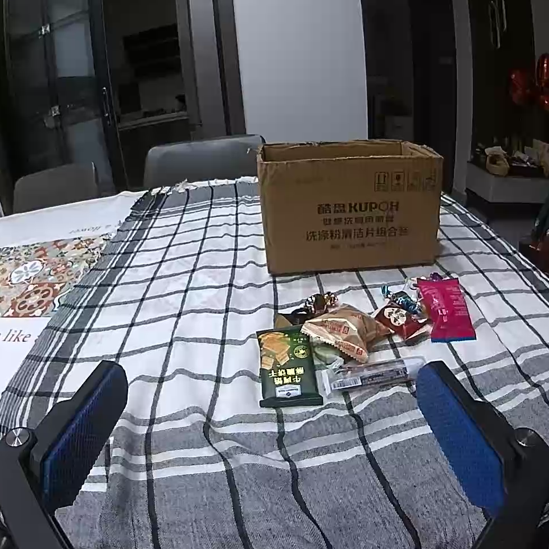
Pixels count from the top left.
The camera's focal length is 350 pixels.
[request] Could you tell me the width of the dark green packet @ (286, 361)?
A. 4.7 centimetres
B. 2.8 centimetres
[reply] A
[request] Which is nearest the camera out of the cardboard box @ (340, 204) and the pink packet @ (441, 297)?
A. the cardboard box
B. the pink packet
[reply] B
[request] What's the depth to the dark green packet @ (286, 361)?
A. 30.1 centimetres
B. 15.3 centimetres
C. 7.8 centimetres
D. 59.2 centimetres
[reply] A
